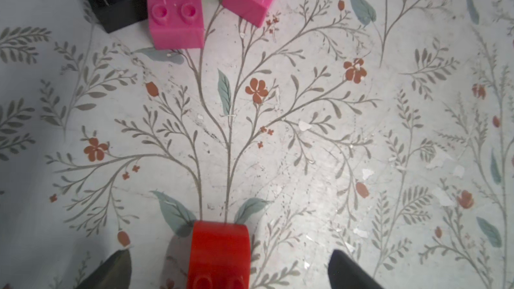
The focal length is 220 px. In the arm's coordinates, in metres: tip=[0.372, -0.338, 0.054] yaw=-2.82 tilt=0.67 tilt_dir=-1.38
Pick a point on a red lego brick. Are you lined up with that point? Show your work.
Red lego brick: pixel (217, 277)
Going straight down, the gripper lands at: (223, 250)
Offset right in the image ≈ -0.003 m
Offset up in the image ≈ -0.012 m
Image right, in the arm's axes = (cos(yaw), sin(yaw)) = (cos(-2.82), sin(-2.82)) = (-0.949, -0.316)
Image up, in the arm's axes = (-sin(yaw), cos(yaw)) = (0.316, -0.949)
Move = offset right * image right + offset up * image up = -0.003 * (-0.949, -0.316) + (-0.012) * (0.316, -0.949) = (-0.001, 0.012) m
New position = tip + move = (0.372, -0.338) + (-0.001, 0.012) = (0.371, -0.326) m
Length of the move = sqrt((-0.001)^2 + 0.012^2) = 0.012 m
Lined up (within 0.02 m)? 0.012 < 0.02, so yes
